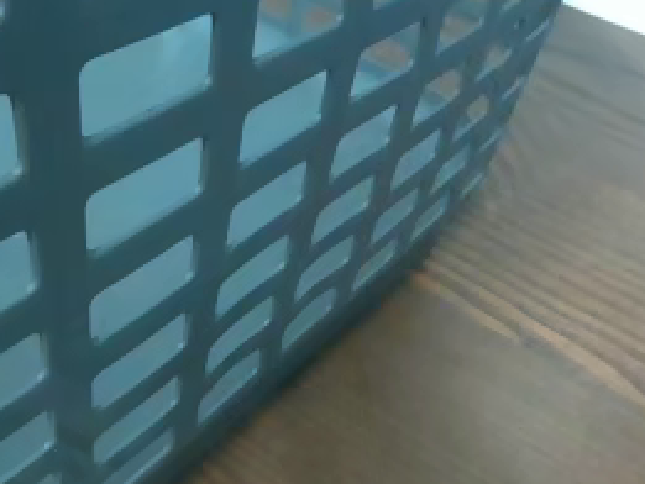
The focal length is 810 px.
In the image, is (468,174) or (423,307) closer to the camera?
(468,174)

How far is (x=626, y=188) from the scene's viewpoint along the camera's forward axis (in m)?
0.415

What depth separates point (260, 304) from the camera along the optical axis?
0.224m

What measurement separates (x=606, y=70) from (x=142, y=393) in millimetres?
432

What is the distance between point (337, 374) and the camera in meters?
0.297

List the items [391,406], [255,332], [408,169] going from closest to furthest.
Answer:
[255,332], [408,169], [391,406]

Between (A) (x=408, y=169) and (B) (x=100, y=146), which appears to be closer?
(B) (x=100, y=146)

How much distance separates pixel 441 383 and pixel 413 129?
0.116 meters

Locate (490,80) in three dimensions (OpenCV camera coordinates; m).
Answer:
(0.053, -0.050, 0.257)

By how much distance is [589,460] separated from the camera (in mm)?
279

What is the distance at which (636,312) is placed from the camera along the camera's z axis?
34.3cm

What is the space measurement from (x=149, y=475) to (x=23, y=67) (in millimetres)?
140

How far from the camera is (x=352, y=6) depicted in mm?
158

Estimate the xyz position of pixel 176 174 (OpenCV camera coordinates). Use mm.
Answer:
(-29, -13, 168)

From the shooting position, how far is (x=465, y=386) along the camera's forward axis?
0.299 metres

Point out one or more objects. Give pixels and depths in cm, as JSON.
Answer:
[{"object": "basket wall", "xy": [65, 196], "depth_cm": 12.1}]

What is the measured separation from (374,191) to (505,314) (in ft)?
0.434

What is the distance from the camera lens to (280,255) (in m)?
0.219
